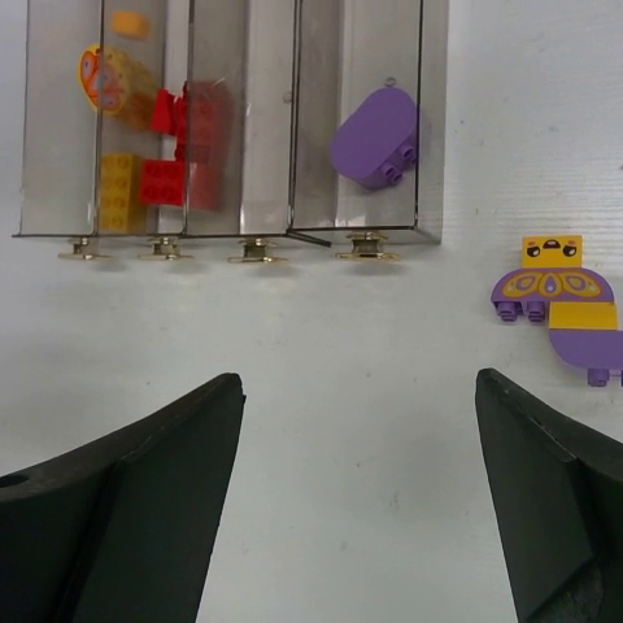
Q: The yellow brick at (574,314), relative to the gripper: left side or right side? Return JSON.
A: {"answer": "right"}
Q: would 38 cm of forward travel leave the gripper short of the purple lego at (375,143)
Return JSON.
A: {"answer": false}
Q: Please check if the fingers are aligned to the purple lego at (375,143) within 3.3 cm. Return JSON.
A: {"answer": false}
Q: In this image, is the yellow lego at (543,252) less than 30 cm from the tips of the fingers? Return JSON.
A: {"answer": true}
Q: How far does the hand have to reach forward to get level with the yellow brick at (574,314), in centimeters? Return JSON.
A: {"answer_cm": 8.2}
